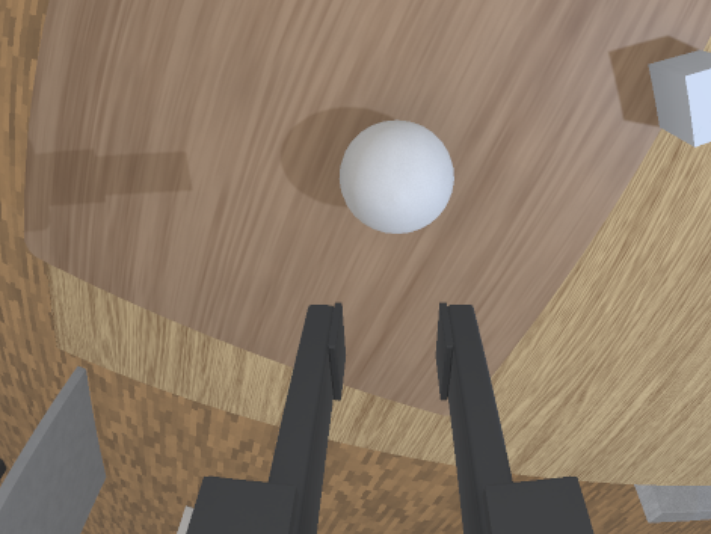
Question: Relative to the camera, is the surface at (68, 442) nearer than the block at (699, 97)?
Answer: nope

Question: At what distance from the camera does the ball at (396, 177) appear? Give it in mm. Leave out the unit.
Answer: 200

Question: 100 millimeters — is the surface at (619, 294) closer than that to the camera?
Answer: nope

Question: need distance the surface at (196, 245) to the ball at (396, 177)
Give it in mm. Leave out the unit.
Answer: 152

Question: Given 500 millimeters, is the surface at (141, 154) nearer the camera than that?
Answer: yep

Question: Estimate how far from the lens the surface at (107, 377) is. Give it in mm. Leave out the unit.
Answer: 1573

